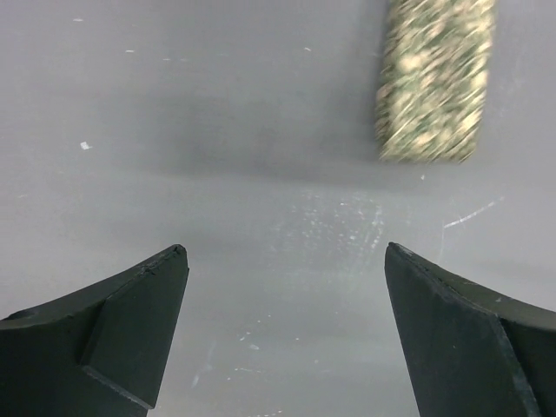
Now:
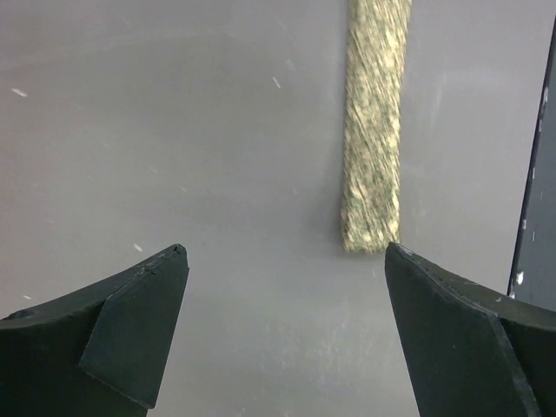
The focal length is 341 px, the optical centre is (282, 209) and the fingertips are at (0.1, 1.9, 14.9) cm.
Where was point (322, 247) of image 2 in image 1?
[350, 144]
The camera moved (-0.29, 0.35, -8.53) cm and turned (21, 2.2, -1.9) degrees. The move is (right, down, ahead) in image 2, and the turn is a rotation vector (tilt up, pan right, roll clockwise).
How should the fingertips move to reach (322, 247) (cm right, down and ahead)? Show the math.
Match in image 1: (350, 144)
Lens distortion: small
Corrected for the turn = (350, 144) rotated by (-21, -2.2, 1.9) degrees = (336, 272)
Disparity in y = 272 - 247 = 25 px
Pixels from centre = 272 - 209 = 63 px
Depth = (focal length × move down - pixels from centre × move ahead) / disparity = (341 × 0.35 - 63 × (-8.53)) / 25 = (119.35 - (-537.39)) / 25 = 656.74 / 25 = 26.3 cm
Right of the camera = (x - centre x) × depth / focal length = (322 - 282) × 26.3 / 341 = 3.1 cm
Down from the camera = (y - centre y) × depth / focal length = (247 - 209) × 26.3 / 341 = 2.9 cm
Offset = (right, down, depth) - fingertips = (3.1, 2.9, 26.3) - (0.1, 1.9, 14.9) = (3.0, 1.0, 11.4) cm
Is that point where the fingertips would close? no
